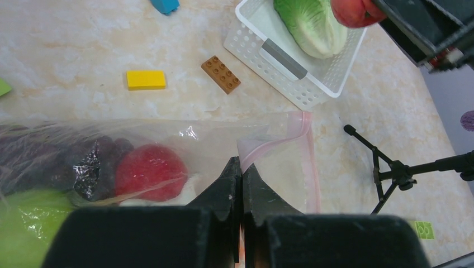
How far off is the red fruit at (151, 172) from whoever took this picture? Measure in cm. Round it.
28
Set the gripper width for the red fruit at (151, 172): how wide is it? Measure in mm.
78
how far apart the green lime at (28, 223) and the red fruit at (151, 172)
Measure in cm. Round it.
12
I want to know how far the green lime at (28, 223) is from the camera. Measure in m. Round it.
0.24
